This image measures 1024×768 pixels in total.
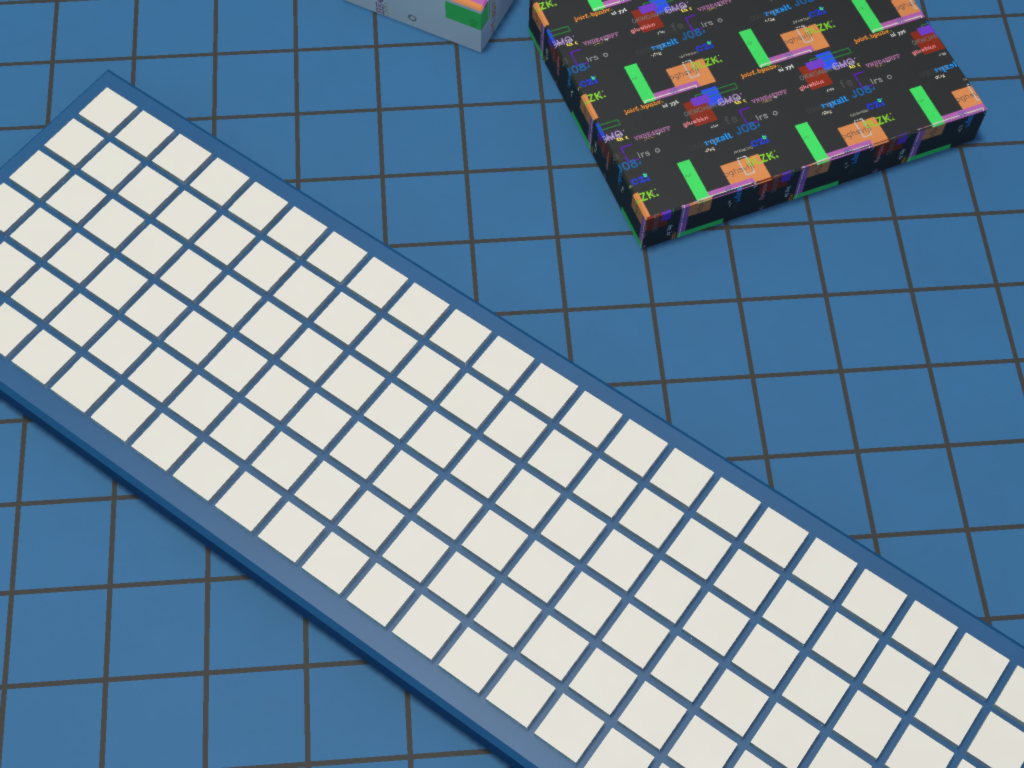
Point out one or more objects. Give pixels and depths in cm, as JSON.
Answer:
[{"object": "keyboard", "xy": [456, 480], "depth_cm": 54.9}]

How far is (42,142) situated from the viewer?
615 millimetres

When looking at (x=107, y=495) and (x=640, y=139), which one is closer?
(x=107, y=495)

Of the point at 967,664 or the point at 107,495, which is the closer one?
the point at 967,664

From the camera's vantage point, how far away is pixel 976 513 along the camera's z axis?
0.562 m

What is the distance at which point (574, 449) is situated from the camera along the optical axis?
0.552 meters

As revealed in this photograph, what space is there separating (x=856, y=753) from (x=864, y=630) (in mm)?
41

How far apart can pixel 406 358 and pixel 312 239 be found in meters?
0.061

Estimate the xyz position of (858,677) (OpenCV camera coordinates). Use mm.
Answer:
(113, 95, 518)

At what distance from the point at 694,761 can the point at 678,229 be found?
0.685ft

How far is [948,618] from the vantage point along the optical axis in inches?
20.80

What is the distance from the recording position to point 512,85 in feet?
2.134

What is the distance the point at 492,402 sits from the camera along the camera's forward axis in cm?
56.1

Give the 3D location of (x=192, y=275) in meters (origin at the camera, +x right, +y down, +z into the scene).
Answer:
(-0.117, -0.040, 0.584)

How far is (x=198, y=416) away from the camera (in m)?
0.556

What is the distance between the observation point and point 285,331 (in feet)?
1.880

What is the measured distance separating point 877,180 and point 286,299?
238mm
